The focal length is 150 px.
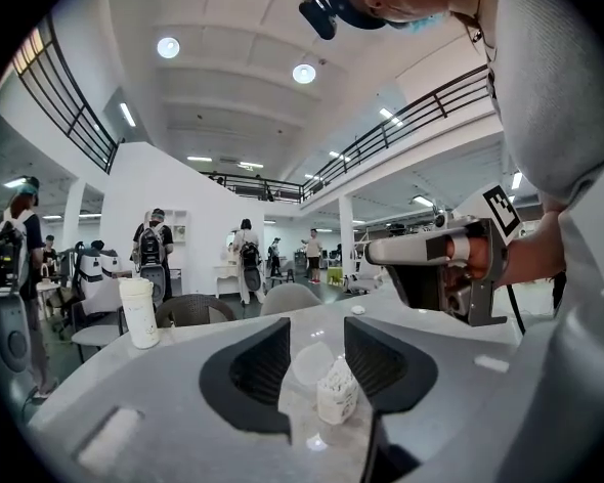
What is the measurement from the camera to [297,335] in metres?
0.422

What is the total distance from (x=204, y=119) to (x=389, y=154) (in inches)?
250.92

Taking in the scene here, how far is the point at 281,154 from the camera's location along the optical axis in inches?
275.05

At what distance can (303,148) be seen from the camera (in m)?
5.899

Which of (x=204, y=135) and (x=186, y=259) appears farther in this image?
(x=204, y=135)

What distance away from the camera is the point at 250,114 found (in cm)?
460.4

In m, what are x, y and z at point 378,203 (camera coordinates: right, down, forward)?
(2.502, -1.283, 4.666)

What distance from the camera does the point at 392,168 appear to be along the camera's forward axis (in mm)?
2409

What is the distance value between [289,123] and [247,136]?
186.3 centimetres

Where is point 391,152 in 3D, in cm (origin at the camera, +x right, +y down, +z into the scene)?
(159.6, -162.3, 231.1)

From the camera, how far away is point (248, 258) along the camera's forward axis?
9.175 ft

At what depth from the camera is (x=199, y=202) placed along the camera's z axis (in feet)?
9.785

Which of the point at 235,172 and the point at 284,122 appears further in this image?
the point at 235,172

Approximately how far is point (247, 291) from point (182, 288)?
122.1 cm

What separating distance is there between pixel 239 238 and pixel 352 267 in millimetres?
2552

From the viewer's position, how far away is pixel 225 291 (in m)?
3.067

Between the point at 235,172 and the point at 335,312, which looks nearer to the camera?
the point at 335,312
